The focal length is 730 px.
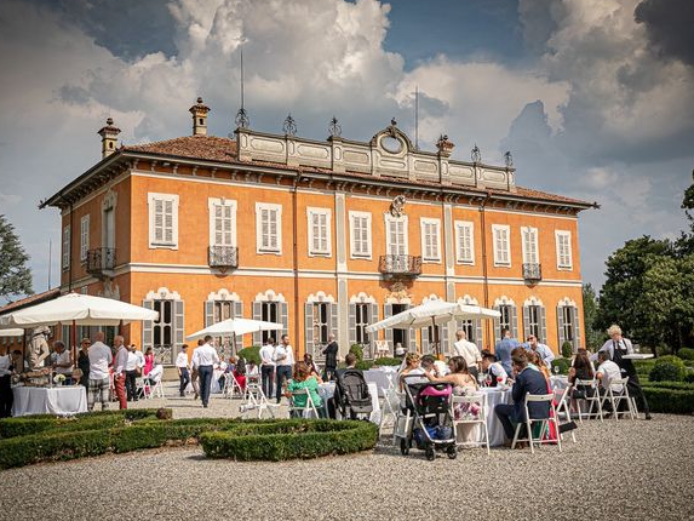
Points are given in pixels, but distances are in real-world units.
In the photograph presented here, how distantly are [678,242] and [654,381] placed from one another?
82.5ft

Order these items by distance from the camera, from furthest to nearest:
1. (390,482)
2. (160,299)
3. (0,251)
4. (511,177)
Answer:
(0,251)
(511,177)
(160,299)
(390,482)

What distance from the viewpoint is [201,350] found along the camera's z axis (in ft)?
58.3

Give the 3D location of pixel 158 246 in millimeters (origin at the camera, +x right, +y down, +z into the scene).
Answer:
(-6411, -474, 24780)

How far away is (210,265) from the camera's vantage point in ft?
83.9

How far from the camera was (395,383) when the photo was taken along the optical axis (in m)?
15.6

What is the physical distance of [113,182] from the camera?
85.6 ft

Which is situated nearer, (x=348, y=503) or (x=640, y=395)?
(x=348, y=503)

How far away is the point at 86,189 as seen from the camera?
28.4 meters

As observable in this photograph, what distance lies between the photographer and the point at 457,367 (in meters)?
10.3

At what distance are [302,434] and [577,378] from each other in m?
5.93

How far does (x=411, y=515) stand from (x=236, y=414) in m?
9.92

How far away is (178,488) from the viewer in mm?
7616

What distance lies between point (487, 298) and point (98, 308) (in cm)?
2020

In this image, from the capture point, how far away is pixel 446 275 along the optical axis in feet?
101

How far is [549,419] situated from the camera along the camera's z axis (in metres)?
9.92

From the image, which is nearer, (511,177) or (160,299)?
(160,299)

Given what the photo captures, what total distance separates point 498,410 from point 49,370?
894 centimetres

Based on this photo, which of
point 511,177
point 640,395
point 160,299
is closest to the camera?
point 640,395

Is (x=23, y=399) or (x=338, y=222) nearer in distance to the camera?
(x=23, y=399)

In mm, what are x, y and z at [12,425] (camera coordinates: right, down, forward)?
(-5292, 2617, 11606)

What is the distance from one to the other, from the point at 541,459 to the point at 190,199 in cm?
1886

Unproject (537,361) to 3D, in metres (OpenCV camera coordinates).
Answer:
(2.71, 1.44, 10.37)
